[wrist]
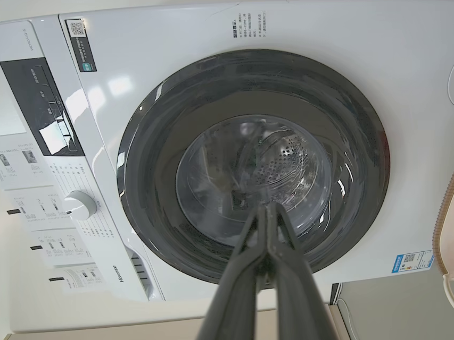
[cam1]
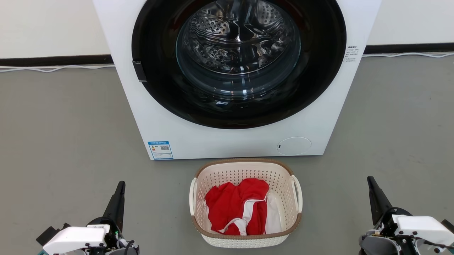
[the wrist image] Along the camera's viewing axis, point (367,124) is 0.38m out.
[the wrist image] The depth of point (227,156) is 0.49m.
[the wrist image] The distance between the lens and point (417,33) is 0.33m.
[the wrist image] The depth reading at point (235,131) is 0.46m.
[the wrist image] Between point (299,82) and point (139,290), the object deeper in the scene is point (139,290).
